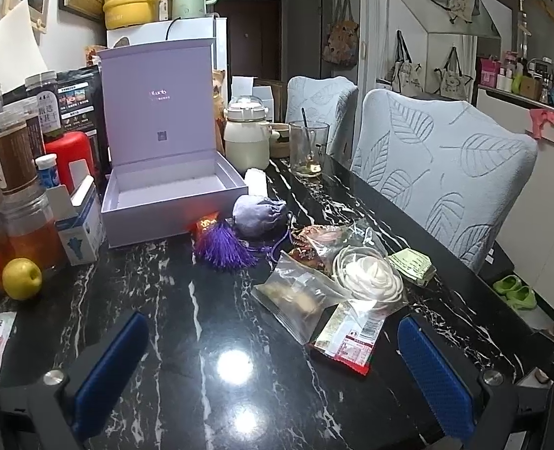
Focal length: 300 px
[INFO] shallower of the lilac cloth pouch at (259, 215) and the green packet at (412, 267): green packet
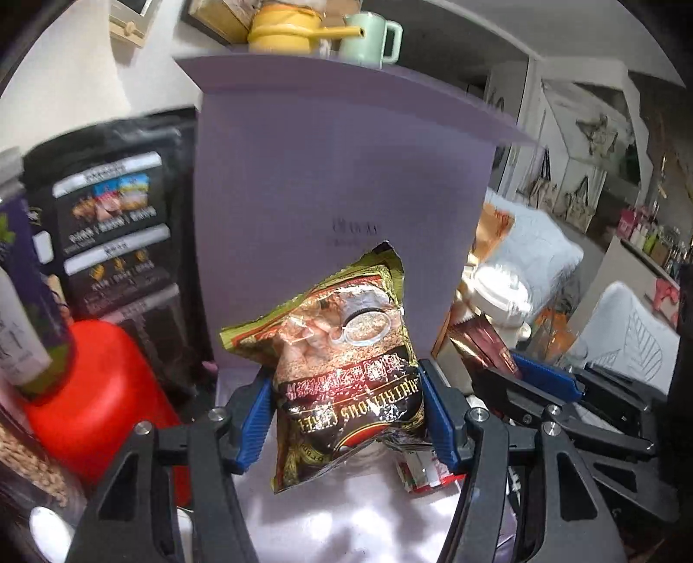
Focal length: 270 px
[INFO] shallower of the open lilac box at (341, 519) and the surface at (531, 430): surface at (531, 430)
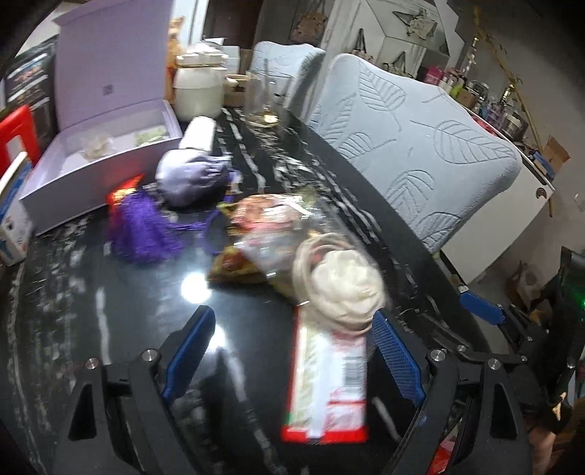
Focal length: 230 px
[INFO] shallower of the black marble table at (110, 311) and the white jar at (199, 91): black marble table
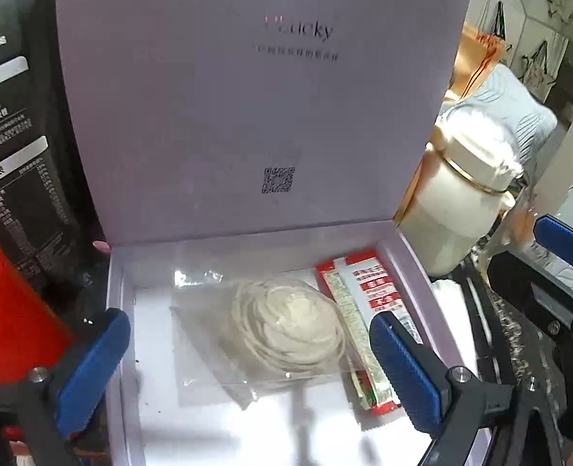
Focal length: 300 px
[INFO] shallower of the surface at (254, 380) and the lavender box at (124, 382): lavender box at (124, 382)
